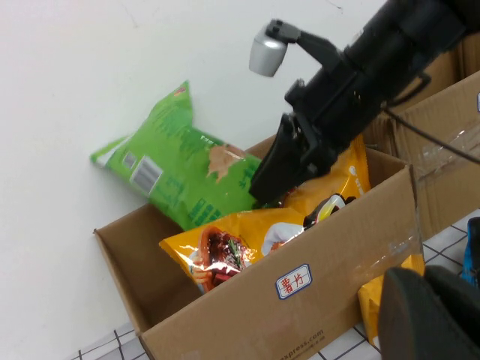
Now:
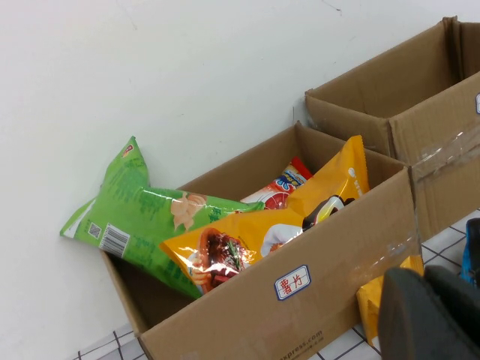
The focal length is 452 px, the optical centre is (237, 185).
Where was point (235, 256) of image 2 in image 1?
[236, 254]
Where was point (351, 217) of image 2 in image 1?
[352, 215]
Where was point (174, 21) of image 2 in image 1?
[175, 19]
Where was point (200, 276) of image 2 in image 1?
[201, 274]
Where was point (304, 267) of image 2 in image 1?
[305, 266]
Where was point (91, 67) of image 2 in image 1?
[92, 66]
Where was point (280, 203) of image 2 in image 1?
[281, 202]
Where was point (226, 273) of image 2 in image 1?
[227, 271]
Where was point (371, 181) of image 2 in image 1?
[372, 179]
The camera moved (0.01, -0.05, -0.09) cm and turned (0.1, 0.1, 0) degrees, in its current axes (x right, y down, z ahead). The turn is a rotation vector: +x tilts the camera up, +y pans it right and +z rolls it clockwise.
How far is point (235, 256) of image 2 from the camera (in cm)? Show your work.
Match in image 1: (236, 254)
Lens distortion: small
Without the rotation = (236, 254) rotated by (-0.1, -0.1, 0) degrees = (235, 255)
Disparity in y = 255 - 256 = -1 px, too small to triangulate
Estimated depth ≈ 43.4 cm
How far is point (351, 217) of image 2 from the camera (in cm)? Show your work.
Match in image 1: (352, 215)
Lens distortion: small
Without the rotation = (352, 215) rotated by (-0.1, -0.1, 0) degrees = (351, 216)
Disparity in y = 216 - 217 = -1 px, too small to triangulate
Estimated depth ≈ 43.8 cm
